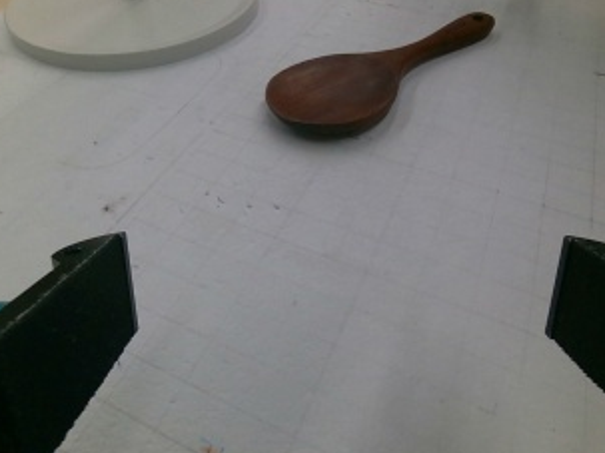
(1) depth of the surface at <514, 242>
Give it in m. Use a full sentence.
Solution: In this image, the depth of the surface at <514, 242> is roughly 0.215 meters.
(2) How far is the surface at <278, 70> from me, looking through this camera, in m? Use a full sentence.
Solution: The range from the camera to the surface at <278, 70> is 0.315 meters.
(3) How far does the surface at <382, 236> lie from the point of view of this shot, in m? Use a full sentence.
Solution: The z-distance from the camera to the surface at <382, 236> is 0.216 meters.
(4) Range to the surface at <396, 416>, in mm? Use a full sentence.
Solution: In camera coordinates, the surface at <396, 416> has a depth of 160 millimeters.
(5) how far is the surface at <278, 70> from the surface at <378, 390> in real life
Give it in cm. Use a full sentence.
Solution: The real-world distance between the surface at <378, 390> and the surface at <278, 70> is approximately 23.5 centimeters.
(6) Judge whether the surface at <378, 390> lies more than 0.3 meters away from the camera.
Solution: nope
